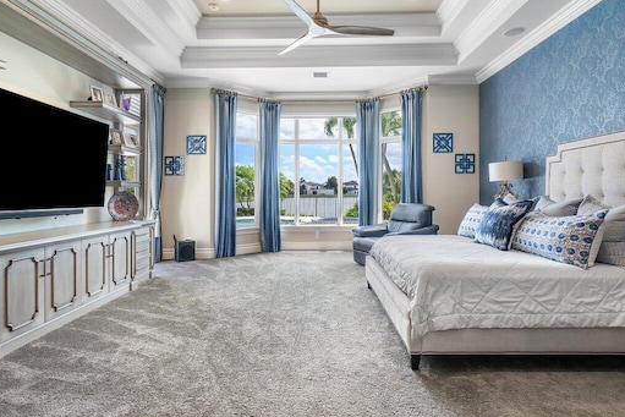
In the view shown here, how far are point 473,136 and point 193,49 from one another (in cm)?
418

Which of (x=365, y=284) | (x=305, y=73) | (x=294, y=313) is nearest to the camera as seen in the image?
(x=294, y=313)

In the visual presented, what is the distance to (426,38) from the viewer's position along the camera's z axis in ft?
14.6

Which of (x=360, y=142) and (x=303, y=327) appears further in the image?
(x=360, y=142)

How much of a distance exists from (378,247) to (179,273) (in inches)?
104

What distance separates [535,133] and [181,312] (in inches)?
161

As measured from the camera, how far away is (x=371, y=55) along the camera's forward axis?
15.5 ft

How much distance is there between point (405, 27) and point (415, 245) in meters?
2.86

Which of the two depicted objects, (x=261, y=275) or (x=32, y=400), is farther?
(x=261, y=275)

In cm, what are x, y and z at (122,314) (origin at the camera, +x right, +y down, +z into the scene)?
(-159, 89, 305)

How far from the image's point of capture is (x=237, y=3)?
3.99 metres

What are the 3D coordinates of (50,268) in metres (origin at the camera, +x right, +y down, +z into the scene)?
(-1.92, 0.44, 2.66)

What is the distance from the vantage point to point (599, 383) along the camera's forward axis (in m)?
1.91

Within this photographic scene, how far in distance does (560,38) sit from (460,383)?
11.3ft

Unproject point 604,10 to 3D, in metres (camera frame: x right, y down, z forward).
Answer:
(2.42, -1.64, 2.92)

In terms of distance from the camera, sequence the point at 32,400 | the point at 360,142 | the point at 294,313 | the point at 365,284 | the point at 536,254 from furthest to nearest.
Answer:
the point at 360,142
the point at 365,284
the point at 294,313
the point at 536,254
the point at 32,400

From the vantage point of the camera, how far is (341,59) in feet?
15.5

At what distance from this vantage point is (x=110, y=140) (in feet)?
13.2

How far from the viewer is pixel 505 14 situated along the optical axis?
3490 millimetres

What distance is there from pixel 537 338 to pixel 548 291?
0.28 metres

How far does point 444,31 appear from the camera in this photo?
431cm

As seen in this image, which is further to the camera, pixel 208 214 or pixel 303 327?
pixel 208 214

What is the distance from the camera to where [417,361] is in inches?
81.9
